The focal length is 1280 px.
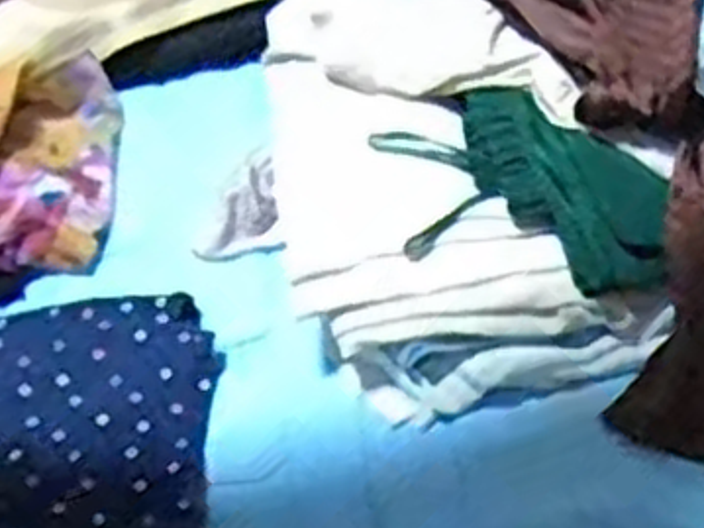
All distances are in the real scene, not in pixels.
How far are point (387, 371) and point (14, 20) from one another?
1.208ft

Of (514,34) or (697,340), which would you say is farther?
(514,34)

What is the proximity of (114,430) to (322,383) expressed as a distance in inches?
4.06

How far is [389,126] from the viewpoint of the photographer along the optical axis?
2.346 feet

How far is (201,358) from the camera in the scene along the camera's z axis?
2.288ft

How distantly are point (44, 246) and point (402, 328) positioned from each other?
0.228 m

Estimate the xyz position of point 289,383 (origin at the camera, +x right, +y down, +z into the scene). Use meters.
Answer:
(-0.031, 0.063, 0.694)

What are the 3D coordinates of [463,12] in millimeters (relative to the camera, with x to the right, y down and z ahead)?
(64, -141, 729)

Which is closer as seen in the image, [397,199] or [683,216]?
[683,216]

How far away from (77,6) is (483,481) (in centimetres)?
42.7

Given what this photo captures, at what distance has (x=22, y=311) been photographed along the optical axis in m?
0.757

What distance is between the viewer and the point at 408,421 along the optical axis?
65.4 cm

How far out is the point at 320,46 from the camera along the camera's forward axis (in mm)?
746

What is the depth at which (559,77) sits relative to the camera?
0.683 meters

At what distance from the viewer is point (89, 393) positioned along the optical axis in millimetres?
681

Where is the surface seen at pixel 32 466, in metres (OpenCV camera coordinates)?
(-0.148, 0.098, 0.657)

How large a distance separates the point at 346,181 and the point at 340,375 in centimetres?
10.5

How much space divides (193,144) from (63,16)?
13.1cm

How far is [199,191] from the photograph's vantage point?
0.793m

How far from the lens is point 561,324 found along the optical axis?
0.634 metres

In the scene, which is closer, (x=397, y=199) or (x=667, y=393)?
(x=667, y=393)
